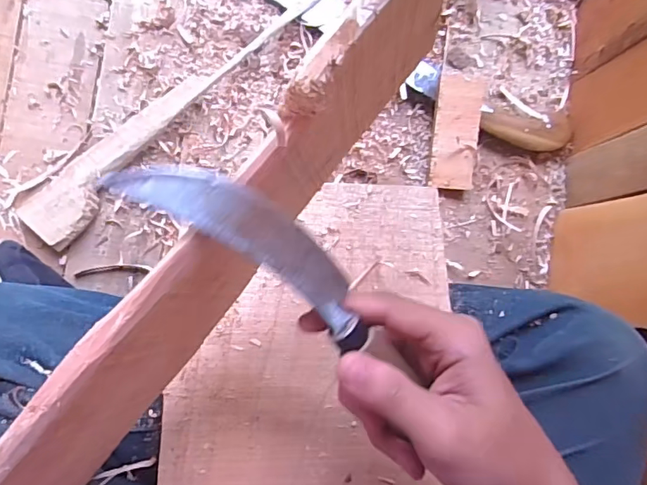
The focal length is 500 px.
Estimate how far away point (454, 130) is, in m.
0.534
